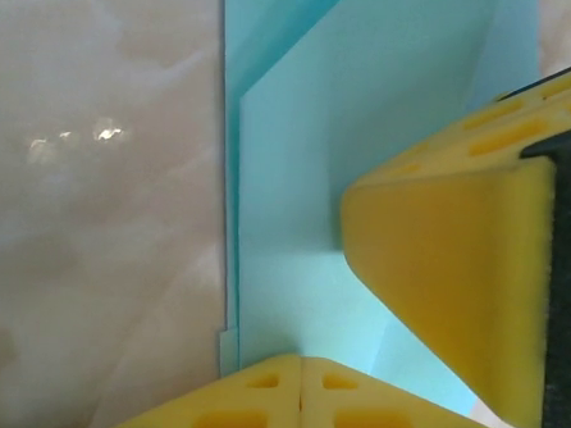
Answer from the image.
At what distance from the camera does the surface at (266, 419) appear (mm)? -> The camera is 71 mm from the surface at (266, 419).
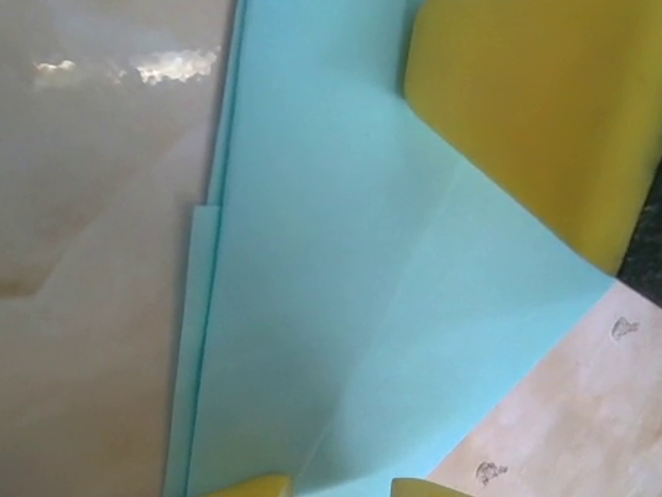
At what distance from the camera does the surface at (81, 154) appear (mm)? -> The camera is 62 mm from the surface at (81, 154).
